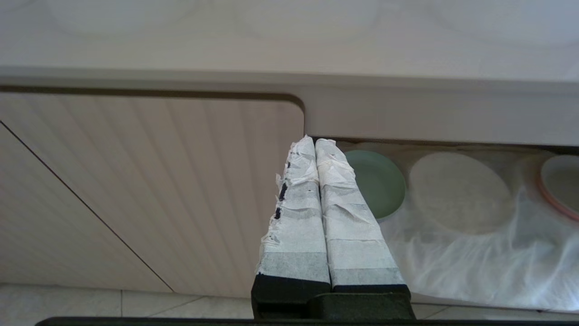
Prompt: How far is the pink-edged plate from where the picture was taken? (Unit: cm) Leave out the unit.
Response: 69.8

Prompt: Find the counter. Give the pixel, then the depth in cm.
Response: (289, 40), 34.7 centimetres

